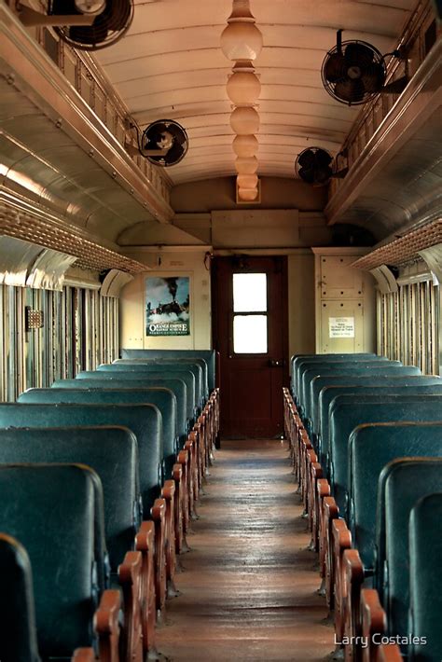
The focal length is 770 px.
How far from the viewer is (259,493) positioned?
8.34 metres

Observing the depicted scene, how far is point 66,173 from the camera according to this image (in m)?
7.58

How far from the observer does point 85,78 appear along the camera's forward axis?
22.1 ft

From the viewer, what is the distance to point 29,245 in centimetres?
686

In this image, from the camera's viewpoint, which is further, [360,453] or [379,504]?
[360,453]

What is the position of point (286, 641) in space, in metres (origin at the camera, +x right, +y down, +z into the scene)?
(0.35, 1.67, 4.16)

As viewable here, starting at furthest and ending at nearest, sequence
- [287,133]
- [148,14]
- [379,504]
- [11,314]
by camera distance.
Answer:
[287,133], [11,314], [148,14], [379,504]

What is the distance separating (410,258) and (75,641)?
7660 mm

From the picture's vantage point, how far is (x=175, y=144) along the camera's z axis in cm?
809

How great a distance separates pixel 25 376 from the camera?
759 centimetres

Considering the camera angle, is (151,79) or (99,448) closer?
(99,448)

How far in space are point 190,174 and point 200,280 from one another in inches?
69.3

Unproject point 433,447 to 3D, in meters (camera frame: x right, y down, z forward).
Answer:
(1.06, 0.58, 3.84)

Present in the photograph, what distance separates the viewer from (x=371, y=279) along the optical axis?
12984mm

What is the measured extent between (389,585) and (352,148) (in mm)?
7699

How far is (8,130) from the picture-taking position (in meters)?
5.60

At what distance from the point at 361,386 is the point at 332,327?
7.14 metres

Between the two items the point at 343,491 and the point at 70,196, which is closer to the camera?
the point at 343,491

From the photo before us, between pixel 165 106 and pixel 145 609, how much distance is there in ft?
20.7

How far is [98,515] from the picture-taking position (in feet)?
9.39

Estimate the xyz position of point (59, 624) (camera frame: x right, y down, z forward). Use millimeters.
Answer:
(-578, 1048, 2756)

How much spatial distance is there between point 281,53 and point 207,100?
169 cm

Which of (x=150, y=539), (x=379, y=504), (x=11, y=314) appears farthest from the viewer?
(x=11, y=314)
